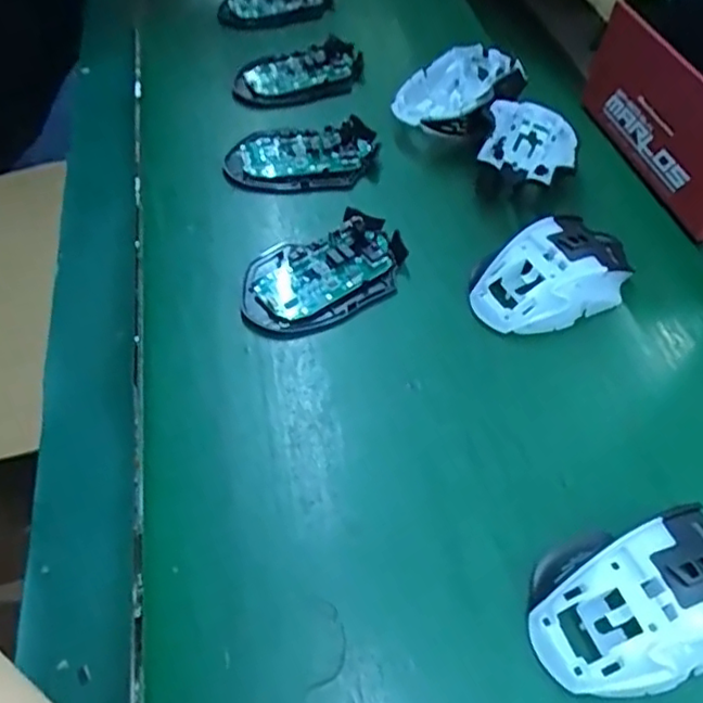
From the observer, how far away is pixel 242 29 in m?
0.61

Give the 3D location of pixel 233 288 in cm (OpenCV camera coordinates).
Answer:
(-7.6, -4.1, 42.9)

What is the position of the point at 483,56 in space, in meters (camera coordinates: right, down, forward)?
(0.109, -0.244, 0.549)

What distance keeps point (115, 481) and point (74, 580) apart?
0.173 feet

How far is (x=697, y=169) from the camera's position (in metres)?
0.46

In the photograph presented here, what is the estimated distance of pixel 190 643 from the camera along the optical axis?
0.996 feet

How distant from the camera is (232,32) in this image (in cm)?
60.0

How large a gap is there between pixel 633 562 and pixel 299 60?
47.3 centimetres

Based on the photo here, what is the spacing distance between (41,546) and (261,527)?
0.11m

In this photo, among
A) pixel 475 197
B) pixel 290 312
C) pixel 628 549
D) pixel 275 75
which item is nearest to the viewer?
pixel 628 549

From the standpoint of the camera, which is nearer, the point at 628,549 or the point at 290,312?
the point at 628,549

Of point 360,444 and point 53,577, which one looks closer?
point 53,577

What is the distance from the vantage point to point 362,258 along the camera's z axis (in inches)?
17.18

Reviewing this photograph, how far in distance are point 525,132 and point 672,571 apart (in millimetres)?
347

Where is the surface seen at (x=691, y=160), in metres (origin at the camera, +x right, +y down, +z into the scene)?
(0.238, -0.134, 0.464)

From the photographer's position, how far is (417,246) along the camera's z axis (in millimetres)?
450

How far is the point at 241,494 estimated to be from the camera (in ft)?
1.13

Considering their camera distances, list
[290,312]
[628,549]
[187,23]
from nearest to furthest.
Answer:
[628,549] → [290,312] → [187,23]

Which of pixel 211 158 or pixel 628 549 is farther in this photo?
pixel 211 158

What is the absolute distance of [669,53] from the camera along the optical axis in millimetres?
471

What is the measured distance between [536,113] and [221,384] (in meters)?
0.33

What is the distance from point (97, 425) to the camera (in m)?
0.36

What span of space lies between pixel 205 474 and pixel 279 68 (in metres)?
0.38
